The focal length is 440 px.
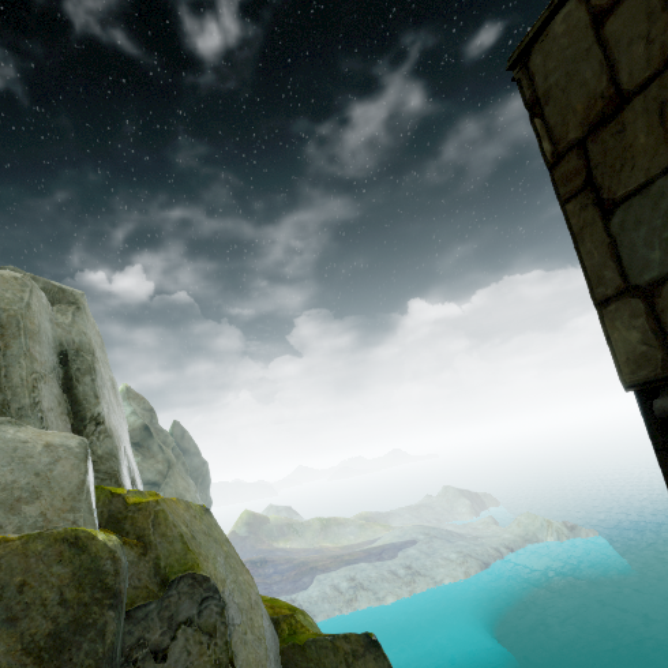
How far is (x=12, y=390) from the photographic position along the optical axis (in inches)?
412

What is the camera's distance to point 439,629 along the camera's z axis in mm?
41128

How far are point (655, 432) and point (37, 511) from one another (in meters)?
6.96

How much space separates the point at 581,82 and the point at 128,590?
1075 cm

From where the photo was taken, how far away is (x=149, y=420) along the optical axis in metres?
63.2

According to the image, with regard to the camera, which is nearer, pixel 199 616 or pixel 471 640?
pixel 199 616

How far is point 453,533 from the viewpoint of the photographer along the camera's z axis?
2552 inches

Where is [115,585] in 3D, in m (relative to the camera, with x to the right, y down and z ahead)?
(-1.37, 1.58, 2.53)

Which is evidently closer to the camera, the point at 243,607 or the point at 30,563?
the point at 30,563

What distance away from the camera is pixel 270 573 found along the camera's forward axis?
57.1 metres

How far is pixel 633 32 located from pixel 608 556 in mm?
71374

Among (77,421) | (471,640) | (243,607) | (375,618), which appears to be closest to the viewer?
(243,607)

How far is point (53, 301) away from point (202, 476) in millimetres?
58849

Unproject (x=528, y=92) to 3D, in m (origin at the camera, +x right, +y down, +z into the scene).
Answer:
(1.06, -1.31, 2.59)

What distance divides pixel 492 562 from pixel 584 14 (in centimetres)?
6438

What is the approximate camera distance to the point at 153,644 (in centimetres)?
839

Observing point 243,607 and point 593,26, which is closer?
point 593,26

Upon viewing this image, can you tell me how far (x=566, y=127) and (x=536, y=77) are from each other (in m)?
0.38

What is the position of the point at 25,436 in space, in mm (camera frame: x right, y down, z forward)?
(-4784, 1615, 6398)

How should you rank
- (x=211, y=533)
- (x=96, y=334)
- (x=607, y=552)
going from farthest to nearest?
(x=607, y=552) > (x=96, y=334) > (x=211, y=533)

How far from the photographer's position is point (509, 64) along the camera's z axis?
2.70 metres

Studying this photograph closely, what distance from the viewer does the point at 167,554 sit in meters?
9.49

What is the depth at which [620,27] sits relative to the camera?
210cm
